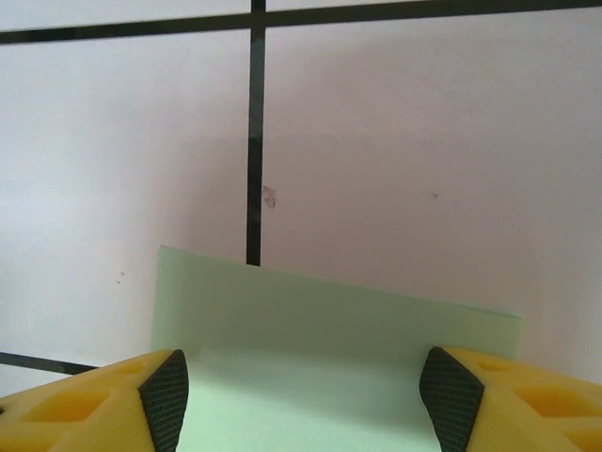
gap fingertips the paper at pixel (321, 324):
1.1 cm
